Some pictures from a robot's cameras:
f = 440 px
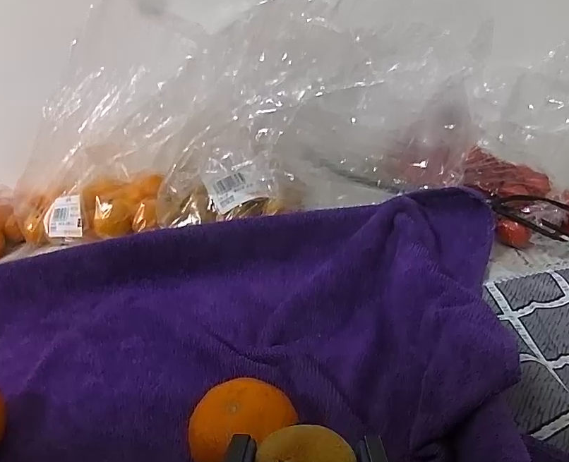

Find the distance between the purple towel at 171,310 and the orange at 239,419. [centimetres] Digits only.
11
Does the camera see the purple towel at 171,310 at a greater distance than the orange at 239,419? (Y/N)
Y
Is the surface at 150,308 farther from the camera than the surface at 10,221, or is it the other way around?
surface at 10,221
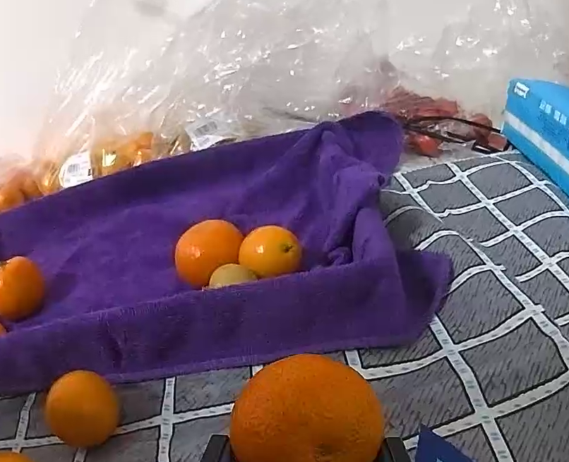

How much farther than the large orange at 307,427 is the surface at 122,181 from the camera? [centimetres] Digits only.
27
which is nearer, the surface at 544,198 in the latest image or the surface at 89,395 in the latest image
surface at 89,395 in the latest image
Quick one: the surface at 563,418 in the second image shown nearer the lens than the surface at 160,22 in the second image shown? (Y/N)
Y
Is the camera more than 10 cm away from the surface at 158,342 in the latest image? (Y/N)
Y
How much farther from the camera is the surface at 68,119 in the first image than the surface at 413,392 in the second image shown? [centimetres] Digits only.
20
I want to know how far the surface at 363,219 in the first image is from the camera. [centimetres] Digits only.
25
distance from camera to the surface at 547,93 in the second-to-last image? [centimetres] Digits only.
33
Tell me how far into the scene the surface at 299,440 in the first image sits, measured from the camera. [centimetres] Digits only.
9
